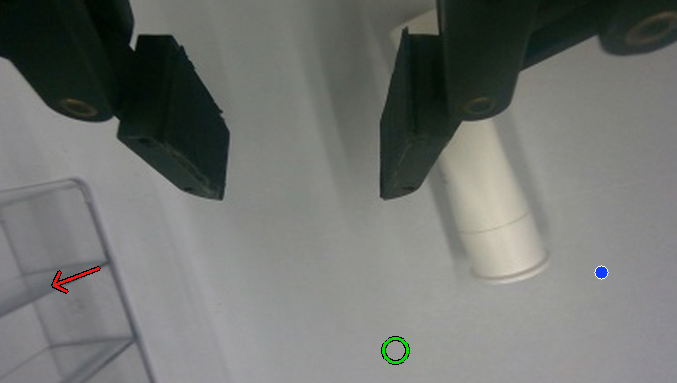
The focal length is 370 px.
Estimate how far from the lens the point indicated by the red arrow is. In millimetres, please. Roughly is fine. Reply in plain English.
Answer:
Along the camera's viewing axis, the point indicated by the red arrow is 188 millimeters out.
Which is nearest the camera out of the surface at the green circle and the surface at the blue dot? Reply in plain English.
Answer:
Looking at the surface at the green circle and the surface at the blue dot, the camera sits closer to the surface at the blue dot.
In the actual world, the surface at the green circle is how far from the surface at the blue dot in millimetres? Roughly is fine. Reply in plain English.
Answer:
Between the surface at the green circle and the surface at the blue dot, the distance is 87 millimeters.
